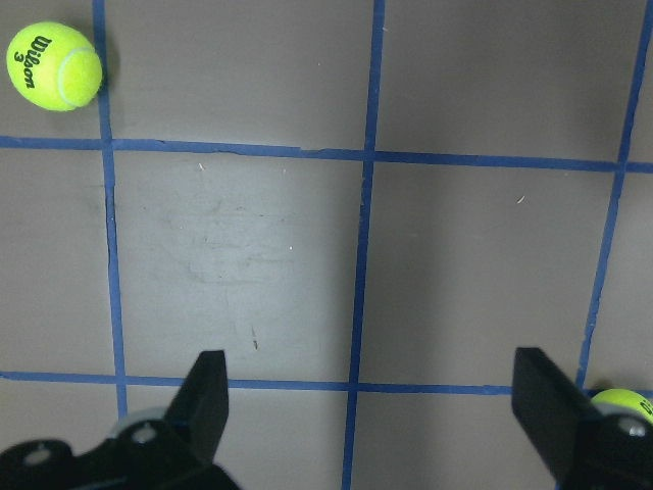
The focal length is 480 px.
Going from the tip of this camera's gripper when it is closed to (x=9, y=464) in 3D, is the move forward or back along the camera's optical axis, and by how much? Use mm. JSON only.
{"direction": "back", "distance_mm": 70}

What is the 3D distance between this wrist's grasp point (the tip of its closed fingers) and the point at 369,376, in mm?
352

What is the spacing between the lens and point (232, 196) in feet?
1.47

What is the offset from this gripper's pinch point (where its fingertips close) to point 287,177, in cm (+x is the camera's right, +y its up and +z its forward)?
(-5.6, 10.0, 28.5)

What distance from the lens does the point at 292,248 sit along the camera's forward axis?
18.14 inches

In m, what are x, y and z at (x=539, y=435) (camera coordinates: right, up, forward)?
(0.054, -0.051, 0.126)

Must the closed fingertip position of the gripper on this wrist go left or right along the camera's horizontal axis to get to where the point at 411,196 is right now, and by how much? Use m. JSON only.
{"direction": "right", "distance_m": 0.061}

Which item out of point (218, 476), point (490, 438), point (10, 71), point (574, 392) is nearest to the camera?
point (218, 476)

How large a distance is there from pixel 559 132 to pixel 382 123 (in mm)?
165

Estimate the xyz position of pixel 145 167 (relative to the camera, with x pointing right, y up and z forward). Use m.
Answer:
(-0.174, 0.069, 0.438)

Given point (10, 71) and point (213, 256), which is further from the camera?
point (213, 256)

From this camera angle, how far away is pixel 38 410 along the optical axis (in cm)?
49.6

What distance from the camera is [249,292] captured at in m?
0.47

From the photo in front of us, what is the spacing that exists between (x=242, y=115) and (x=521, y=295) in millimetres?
322

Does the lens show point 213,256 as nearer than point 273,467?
Yes

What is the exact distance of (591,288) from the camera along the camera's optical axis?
480mm

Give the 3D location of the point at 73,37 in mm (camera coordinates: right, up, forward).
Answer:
(-203, 160, 370)

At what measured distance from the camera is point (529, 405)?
0.13 metres

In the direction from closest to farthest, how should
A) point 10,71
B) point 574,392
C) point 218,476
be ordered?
point 218,476 → point 574,392 → point 10,71

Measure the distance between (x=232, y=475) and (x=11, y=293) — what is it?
29.4 cm

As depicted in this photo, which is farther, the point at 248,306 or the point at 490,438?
the point at 490,438

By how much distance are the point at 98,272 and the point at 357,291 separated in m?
0.25

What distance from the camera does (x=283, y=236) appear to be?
45.8 cm

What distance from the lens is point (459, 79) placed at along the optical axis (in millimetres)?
427

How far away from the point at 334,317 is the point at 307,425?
12.6cm

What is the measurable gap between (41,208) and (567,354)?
54.1 centimetres

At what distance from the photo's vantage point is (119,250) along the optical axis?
45.7 cm
